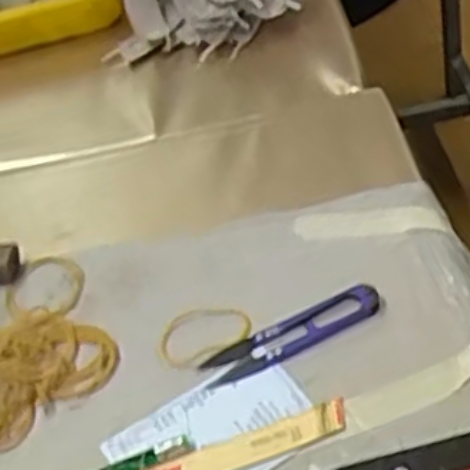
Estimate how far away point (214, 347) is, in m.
0.481
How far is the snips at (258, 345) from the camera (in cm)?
47.4
